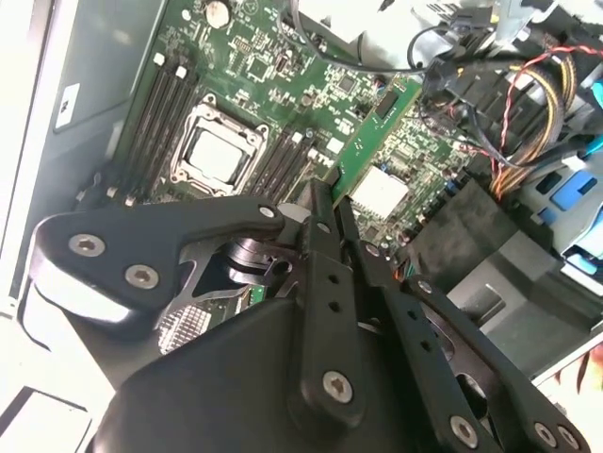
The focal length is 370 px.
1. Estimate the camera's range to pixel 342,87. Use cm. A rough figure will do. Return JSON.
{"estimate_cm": 34}
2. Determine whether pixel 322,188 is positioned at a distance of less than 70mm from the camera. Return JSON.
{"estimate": false}
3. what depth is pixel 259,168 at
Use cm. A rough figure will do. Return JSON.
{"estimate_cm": 38}
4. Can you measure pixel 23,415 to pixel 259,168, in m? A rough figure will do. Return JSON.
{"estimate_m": 1.64}
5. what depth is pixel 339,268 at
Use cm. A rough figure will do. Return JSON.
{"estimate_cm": 10}
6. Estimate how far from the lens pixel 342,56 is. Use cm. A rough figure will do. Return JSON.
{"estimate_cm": 32}
